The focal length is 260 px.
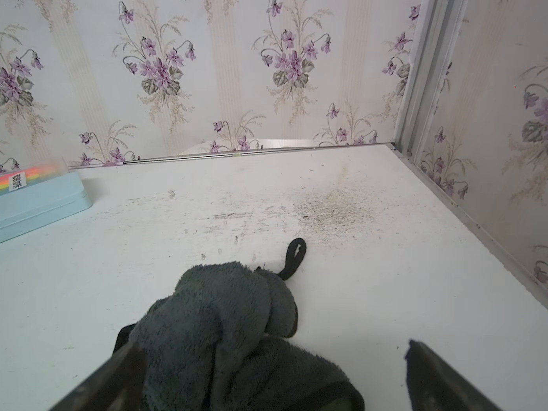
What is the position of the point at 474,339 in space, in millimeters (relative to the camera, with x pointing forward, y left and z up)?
(211, -157, -98)

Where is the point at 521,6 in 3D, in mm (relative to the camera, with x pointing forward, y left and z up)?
(310, -281, 211)

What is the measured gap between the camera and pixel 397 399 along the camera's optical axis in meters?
0.18

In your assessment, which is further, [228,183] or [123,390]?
[228,183]

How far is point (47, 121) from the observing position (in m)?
0.44

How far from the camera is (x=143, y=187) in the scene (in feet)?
1.29

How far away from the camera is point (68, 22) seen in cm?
37.0

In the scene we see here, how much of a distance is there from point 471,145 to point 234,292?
0.39 m

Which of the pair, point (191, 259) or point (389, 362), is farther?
point (191, 259)

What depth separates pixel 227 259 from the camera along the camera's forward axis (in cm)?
27.5

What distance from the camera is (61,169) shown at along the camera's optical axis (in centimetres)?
43.6

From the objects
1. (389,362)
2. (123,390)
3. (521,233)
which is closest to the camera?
(123,390)

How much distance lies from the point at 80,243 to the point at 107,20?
30.2 cm

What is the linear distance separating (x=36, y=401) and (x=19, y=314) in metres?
0.09

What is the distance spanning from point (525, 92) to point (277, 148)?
34.0 cm

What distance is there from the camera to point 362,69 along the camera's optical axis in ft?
1.46

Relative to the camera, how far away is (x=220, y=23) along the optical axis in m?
0.39

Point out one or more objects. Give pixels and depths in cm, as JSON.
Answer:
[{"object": "crumpled dark grey cloth", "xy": [217, 330], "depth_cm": 14.8}]
